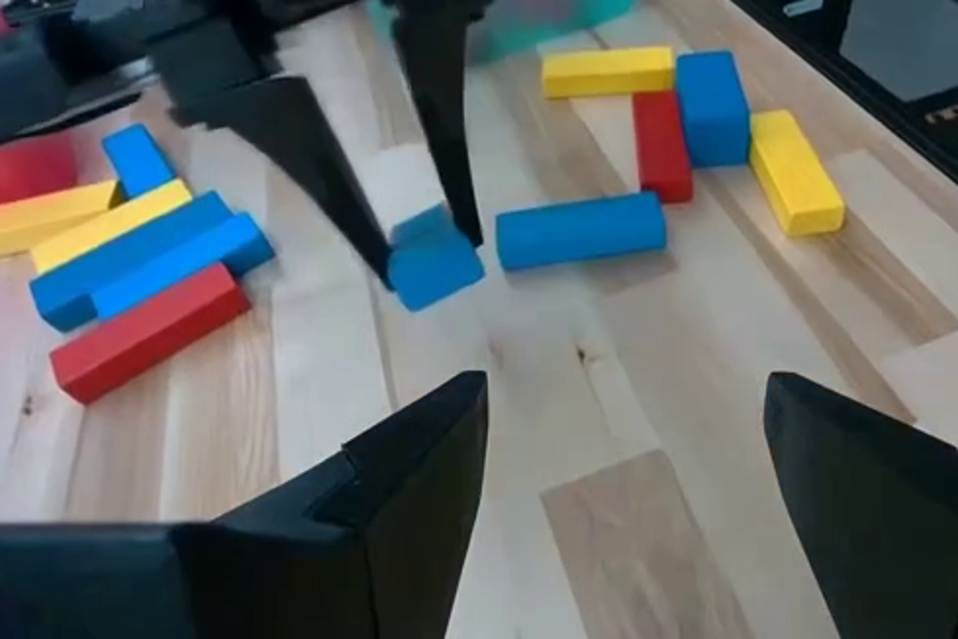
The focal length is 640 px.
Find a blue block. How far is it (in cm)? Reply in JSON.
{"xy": [596, 228], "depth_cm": 28.0}
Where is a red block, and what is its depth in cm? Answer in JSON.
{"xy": [140, 338], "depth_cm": 26.3}
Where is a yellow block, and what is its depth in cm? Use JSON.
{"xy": [4, 228], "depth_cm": 32.0}
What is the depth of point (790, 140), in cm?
30.5
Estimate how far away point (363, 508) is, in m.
0.061
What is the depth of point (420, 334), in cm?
26.9
